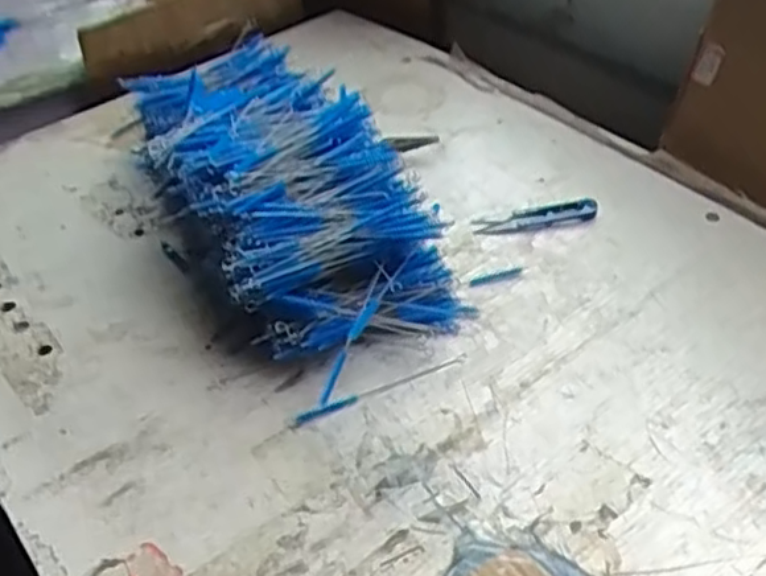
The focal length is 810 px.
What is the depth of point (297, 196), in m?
0.607
